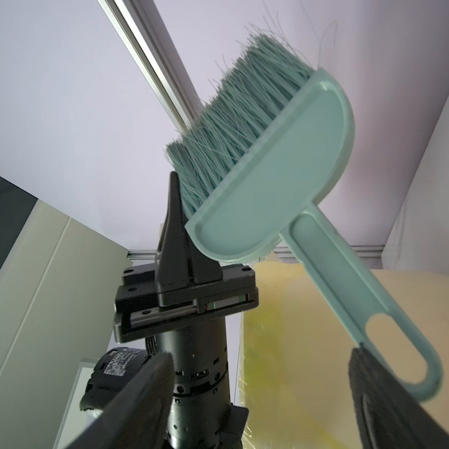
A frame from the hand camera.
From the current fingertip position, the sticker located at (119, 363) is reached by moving 122 mm left, 120 mm down and 84 mm forward.
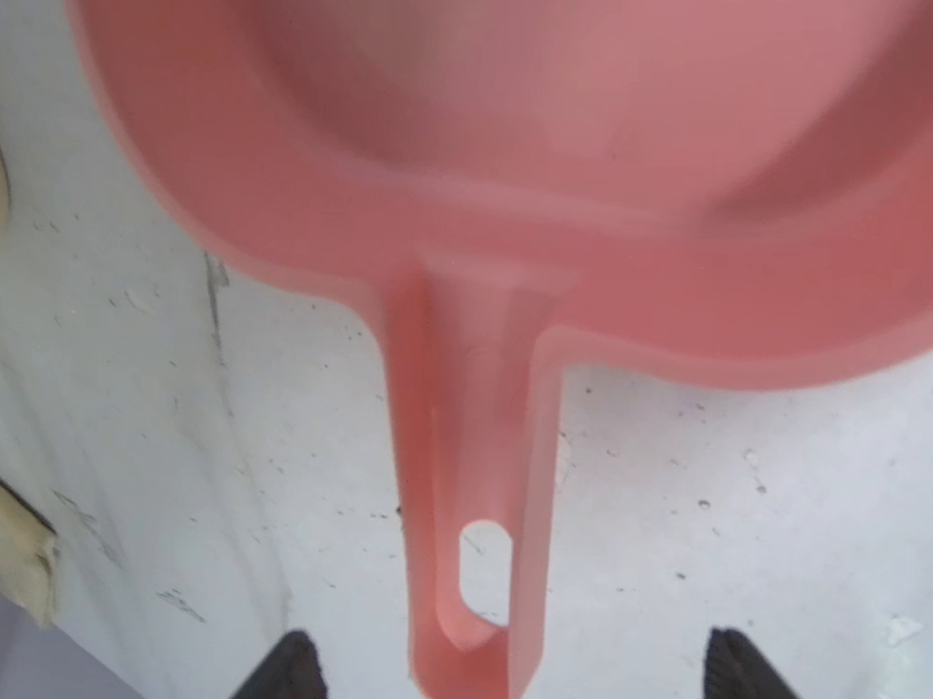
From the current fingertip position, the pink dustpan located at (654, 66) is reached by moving 22 mm right, 76 mm up and 39 mm forward.
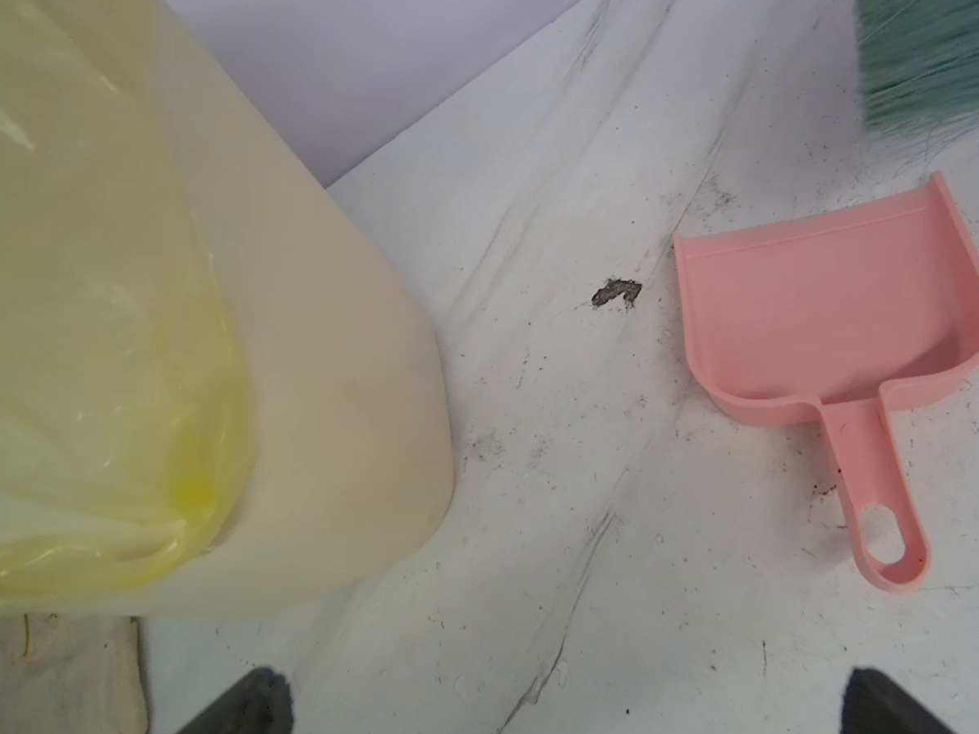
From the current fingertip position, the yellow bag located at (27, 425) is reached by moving 116 mm left, 28 mm up and 44 mm forward.
